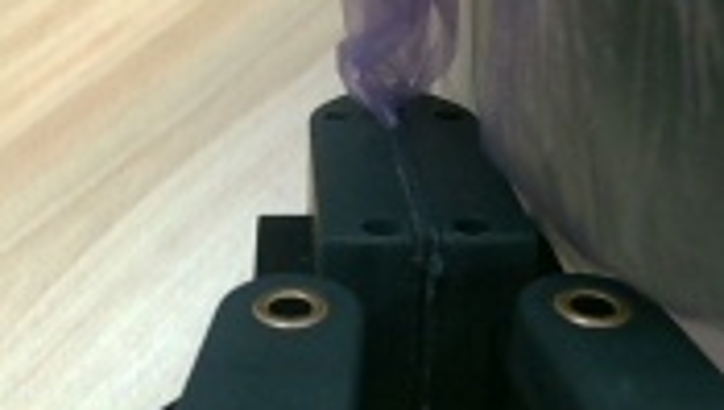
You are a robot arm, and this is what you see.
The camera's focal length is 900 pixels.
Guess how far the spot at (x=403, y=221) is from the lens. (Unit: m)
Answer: 0.088
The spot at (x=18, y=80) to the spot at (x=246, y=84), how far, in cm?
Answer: 7.4
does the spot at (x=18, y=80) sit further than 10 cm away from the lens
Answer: yes
